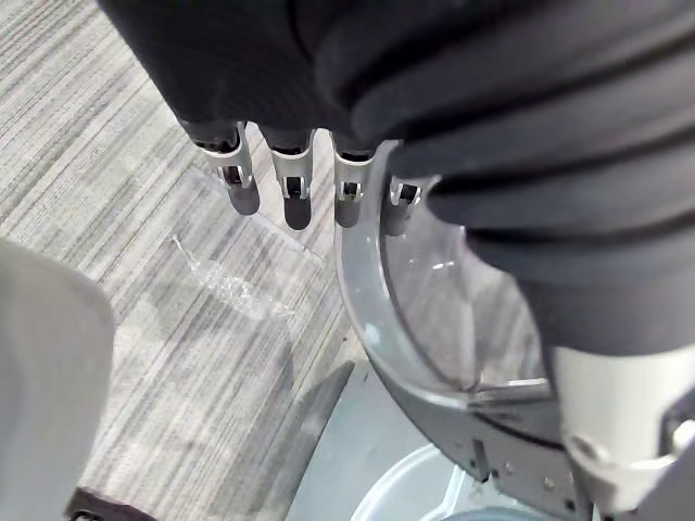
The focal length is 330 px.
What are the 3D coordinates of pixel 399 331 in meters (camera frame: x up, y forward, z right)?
(-0.056, 0.301, 0.038)

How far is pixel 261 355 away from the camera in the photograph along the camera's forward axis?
2.015ft

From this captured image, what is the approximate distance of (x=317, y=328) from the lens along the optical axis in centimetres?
67.1

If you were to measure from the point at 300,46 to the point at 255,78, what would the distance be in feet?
0.053

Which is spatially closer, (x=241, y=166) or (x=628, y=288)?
(x=628, y=288)

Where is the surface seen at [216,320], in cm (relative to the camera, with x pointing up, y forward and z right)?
(-8.9, 58.6, -25.2)

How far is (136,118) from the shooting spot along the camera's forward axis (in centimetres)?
56.4

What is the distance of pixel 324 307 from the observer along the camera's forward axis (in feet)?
2.239

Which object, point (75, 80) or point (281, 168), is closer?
point (281, 168)

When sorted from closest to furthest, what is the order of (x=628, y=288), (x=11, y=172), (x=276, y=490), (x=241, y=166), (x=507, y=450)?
(x=628, y=288), (x=241, y=166), (x=507, y=450), (x=11, y=172), (x=276, y=490)

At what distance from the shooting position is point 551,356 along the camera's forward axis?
11.4cm

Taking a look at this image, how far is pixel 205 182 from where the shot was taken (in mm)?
603

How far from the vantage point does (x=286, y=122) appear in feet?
0.264

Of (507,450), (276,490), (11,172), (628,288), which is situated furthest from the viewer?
(276,490)

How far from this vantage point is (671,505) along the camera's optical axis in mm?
171

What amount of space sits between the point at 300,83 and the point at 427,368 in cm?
27.6

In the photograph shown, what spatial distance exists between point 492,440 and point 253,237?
51.5 cm

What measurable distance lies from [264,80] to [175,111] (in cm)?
3.4

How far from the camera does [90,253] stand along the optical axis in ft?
1.683

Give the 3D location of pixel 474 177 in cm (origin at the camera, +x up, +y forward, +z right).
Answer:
(1.7, 5.9, 2.1)

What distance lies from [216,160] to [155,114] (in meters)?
0.590

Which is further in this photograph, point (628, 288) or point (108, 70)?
point (108, 70)

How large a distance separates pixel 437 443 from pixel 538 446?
0.128m
